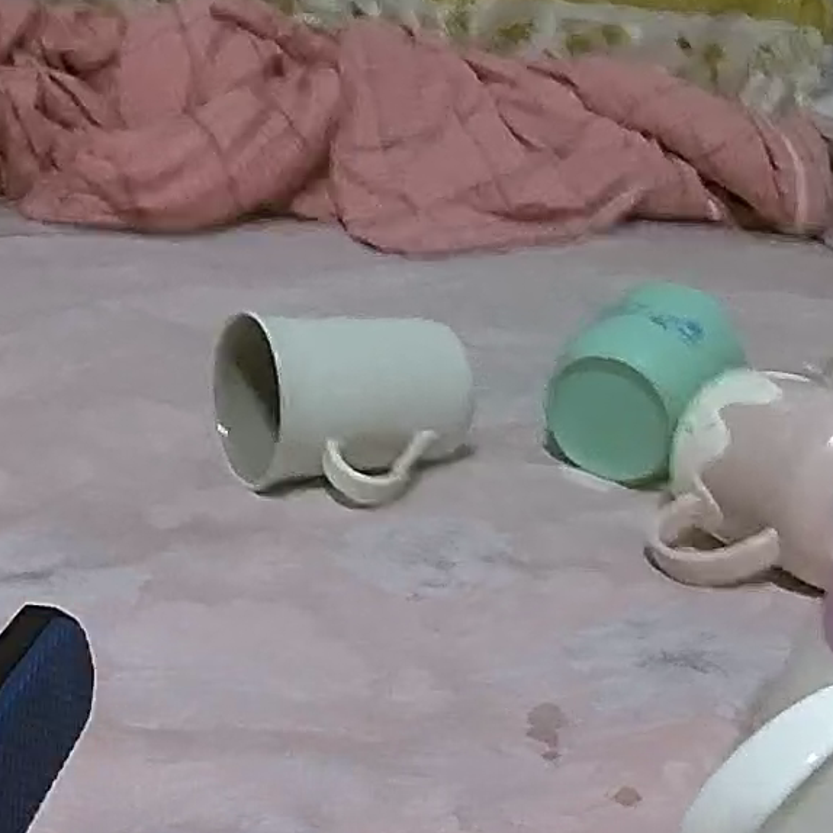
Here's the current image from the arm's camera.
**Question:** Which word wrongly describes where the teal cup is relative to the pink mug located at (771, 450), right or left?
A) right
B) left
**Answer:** A

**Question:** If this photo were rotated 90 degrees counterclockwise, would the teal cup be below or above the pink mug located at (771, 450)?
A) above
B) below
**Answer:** B

